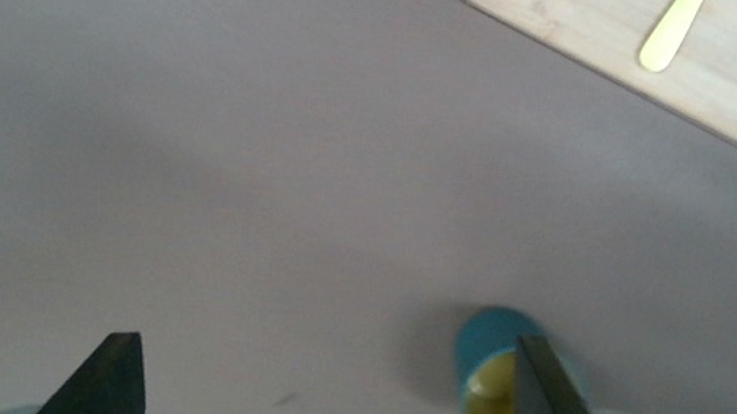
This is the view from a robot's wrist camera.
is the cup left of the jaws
no
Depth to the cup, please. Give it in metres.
0.44 m
